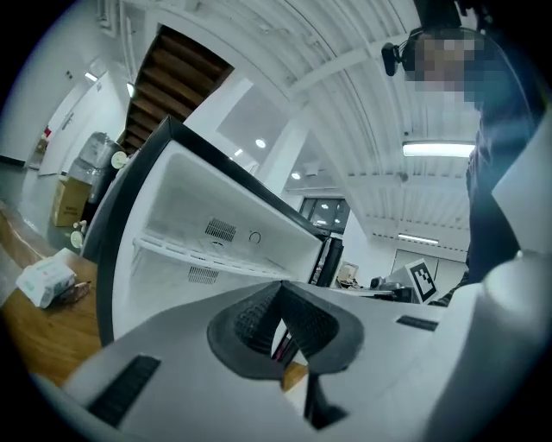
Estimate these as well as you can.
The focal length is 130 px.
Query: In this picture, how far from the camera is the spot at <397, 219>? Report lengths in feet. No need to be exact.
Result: around 10 ft
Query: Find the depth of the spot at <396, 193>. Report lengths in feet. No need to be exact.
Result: around 7 ft
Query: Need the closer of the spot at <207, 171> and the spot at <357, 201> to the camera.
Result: the spot at <207, 171>
